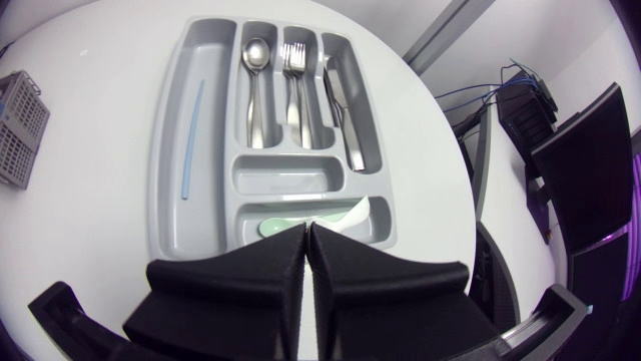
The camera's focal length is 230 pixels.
- range to the knife at (341, 100) (cm): 35.8
- the fork at (293, 74) minus the pale blue stick at (190, 140) depth (cm): 9.0
- Euclidean the surface at (445, 15)–the drawer organizer at (164, 201) (cm): 63.1
- farther object (the drawer organizer at (164, 201) | the spoon at (256, 54)): spoon
- the surface at (402, 145) z distance from camera (cm): 37.8
- depth at the surface at (449, 44) (cm): 41.0
- lens-to-surface at (190, 80) distance (cm): 28.8
- deeper of the surface at (400, 138) and the surface at (143, 166): surface at (400, 138)
